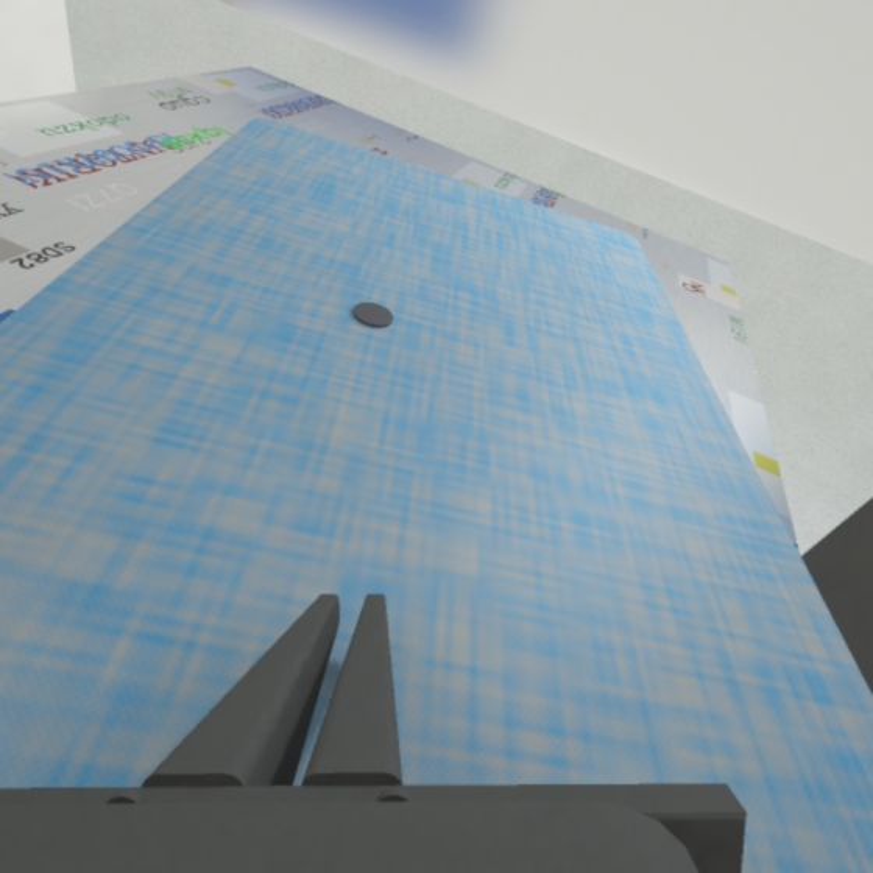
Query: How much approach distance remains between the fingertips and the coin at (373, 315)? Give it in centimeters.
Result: About 14.1 cm.
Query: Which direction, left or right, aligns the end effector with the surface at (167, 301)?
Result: Left.
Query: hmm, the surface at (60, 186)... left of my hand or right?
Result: Left.
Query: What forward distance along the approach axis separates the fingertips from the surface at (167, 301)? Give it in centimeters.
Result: About 10.8 cm.
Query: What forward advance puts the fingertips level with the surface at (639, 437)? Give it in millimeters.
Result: About 122 mm.
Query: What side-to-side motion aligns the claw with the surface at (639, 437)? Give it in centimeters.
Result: Right: 12.4 cm.
